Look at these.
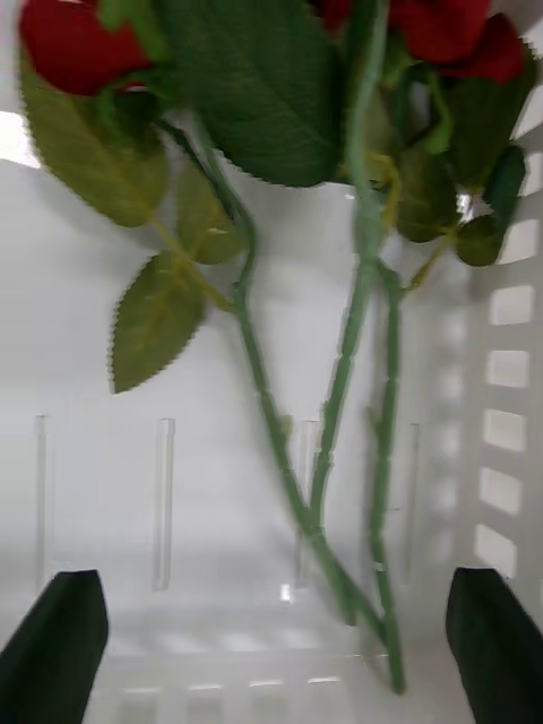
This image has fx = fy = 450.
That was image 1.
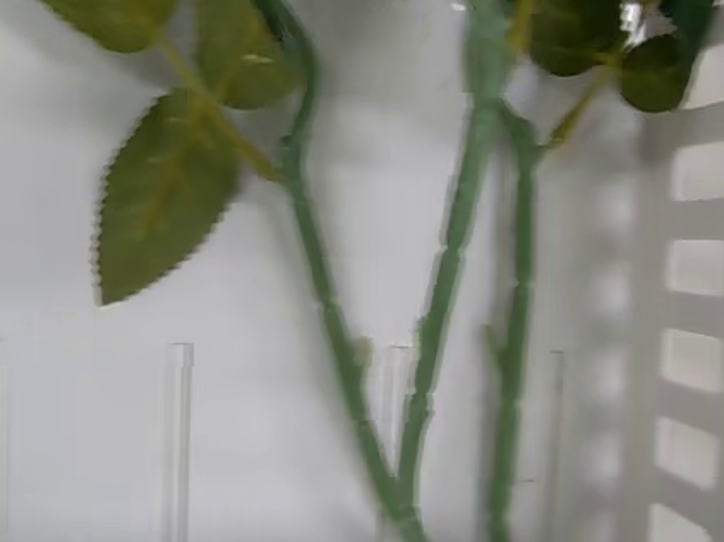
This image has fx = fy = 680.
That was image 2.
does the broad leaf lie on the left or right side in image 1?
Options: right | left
left
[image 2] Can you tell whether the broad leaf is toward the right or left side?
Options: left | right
left
